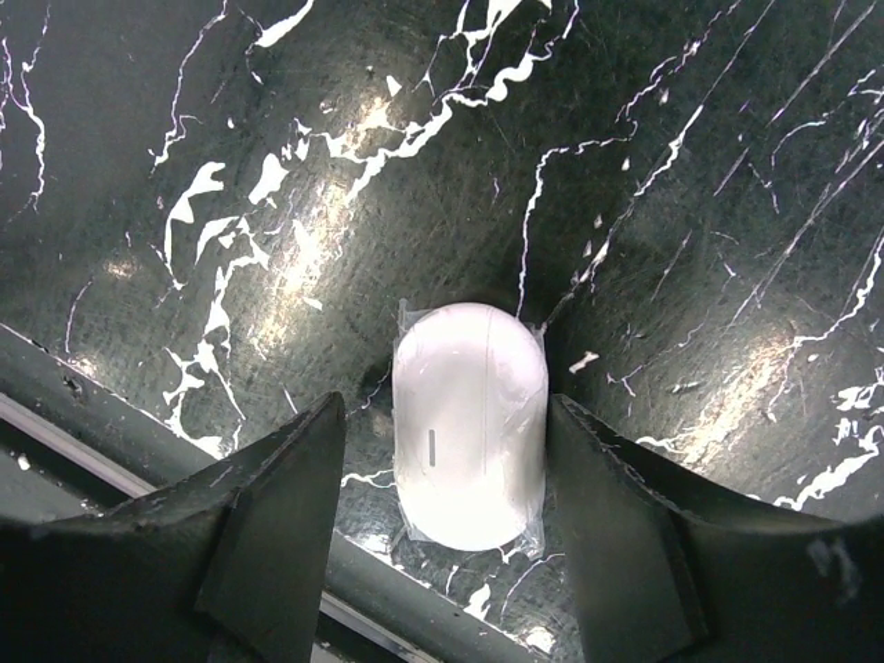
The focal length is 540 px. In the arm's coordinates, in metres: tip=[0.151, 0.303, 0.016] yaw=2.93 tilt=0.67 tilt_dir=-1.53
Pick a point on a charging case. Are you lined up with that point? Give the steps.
Charging case: at (468, 421)
Spot straight below the gripper: (441, 407)
Gap right in the picture ≈ 0.010 m
Gap up in the picture ≈ 0.002 m
Picture right, in the arm's axes = (cos(yaw), sin(yaw)) = (cos(2.93), sin(2.93)) = (-0.978, 0.210)
Picture up, in the arm's axes = (-sin(yaw), cos(yaw)) = (-0.210, -0.978)
Move = gap right × picture right + gap up × picture up = 0.010 × (-0.978, 0.210) + 0.002 × (-0.210, -0.978) = (-0.010, 0.000) m
New position = tip + move = (0.151, 0.303) + (-0.010, 0.000) = (0.141, 0.303) m
Distance to move = √((-0.010)² + 0.000²) = 0.010 m
Lined up (within 0.02 m)? 0.010 < 0.02, so yes
